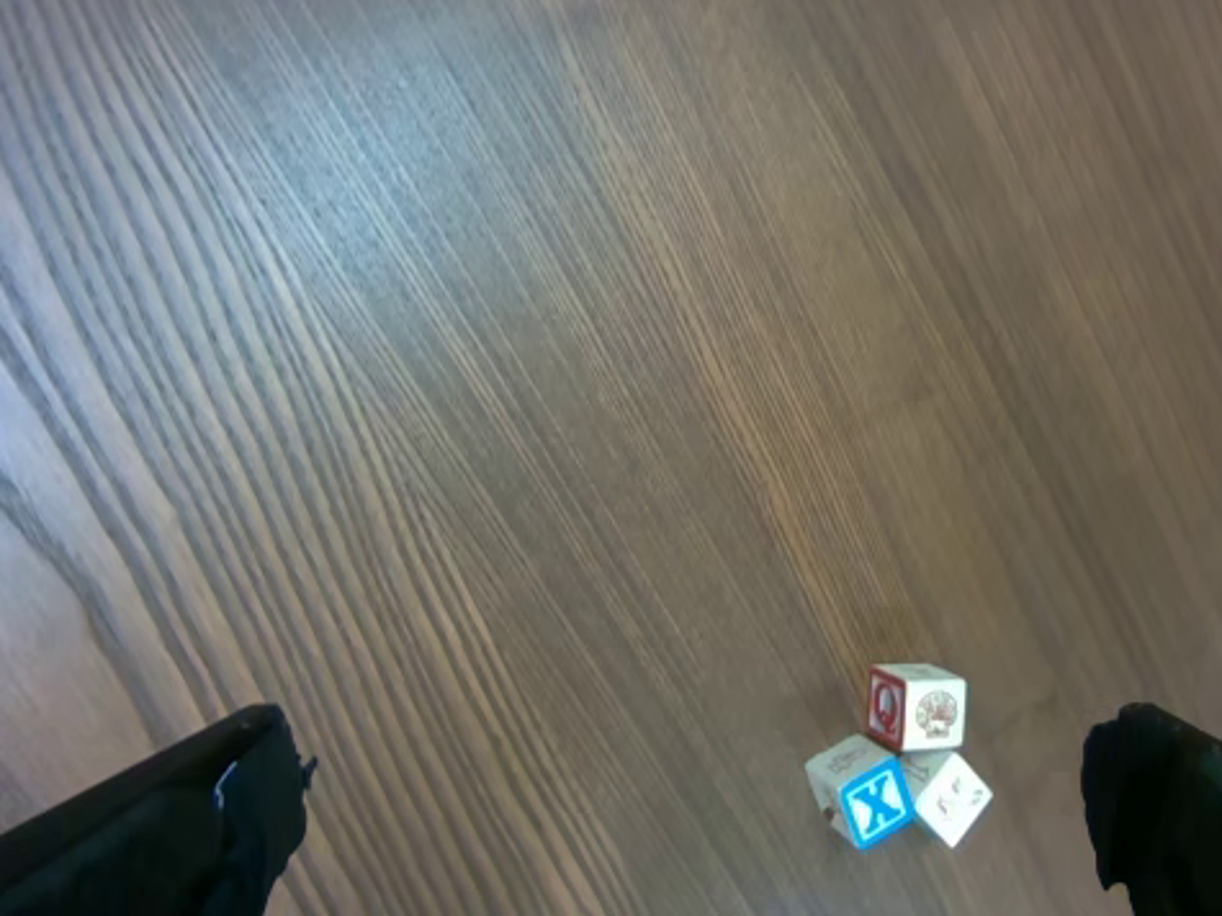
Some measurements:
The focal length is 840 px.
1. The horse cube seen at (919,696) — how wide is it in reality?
Around 40 millimetres
